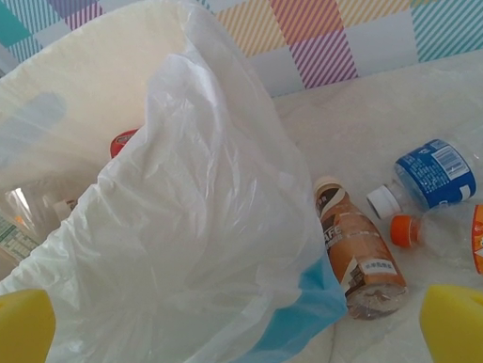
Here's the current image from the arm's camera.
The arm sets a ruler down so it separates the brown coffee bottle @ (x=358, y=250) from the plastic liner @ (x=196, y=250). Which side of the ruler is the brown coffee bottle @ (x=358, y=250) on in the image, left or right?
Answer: right
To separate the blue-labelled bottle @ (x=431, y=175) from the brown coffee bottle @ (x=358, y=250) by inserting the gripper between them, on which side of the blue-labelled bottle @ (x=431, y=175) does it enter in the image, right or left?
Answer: left
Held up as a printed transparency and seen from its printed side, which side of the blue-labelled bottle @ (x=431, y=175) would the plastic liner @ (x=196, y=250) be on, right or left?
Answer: left
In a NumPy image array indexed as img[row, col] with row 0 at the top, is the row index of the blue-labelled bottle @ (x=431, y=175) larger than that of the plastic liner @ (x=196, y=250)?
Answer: no
